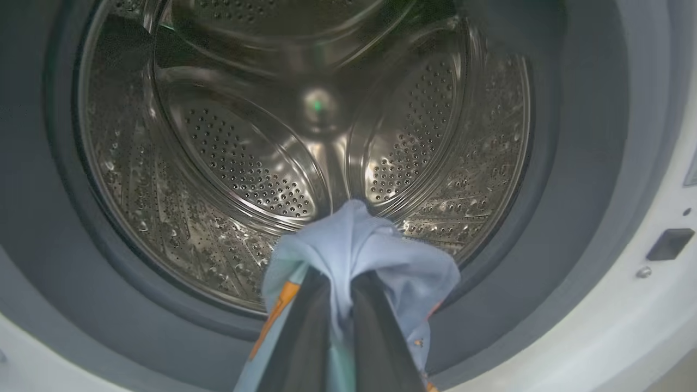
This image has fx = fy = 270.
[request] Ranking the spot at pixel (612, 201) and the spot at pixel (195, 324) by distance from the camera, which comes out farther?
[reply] The spot at pixel (195, 324).
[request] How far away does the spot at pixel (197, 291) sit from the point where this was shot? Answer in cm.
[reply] 23.0 cm.
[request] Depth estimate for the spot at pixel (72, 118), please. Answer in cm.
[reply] 13.6 cm.
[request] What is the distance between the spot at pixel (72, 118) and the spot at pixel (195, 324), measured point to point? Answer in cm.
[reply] 16.0 cm.
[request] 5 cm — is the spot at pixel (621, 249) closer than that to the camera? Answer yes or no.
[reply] No.
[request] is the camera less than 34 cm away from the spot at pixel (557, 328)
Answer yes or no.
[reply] Yes.
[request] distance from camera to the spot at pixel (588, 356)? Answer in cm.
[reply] 18.6 cm.
